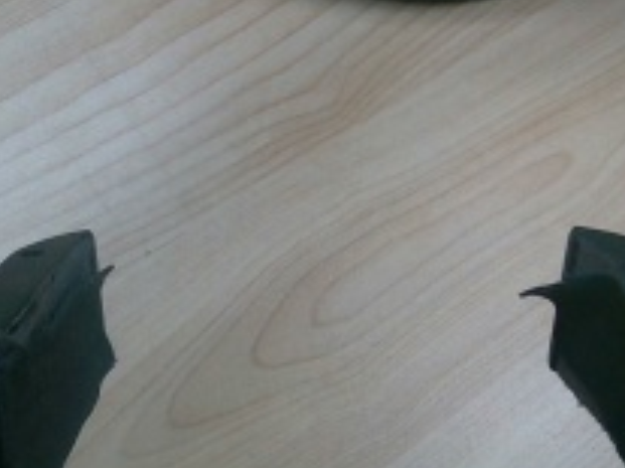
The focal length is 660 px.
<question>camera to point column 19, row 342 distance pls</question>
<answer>2.9 inches.</answer>
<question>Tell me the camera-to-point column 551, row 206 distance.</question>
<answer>8.7 inches.</answer>
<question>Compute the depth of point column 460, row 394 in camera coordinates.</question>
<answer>7.8 inches.</answer>
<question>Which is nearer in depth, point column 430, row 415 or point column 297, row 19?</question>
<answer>Point column 430, row 415.</answer>
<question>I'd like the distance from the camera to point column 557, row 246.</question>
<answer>8.6 inches.</answer>
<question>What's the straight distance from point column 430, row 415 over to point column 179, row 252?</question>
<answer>3.5 inches.</answer>
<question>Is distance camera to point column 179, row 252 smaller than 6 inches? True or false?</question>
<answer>False.</answer>
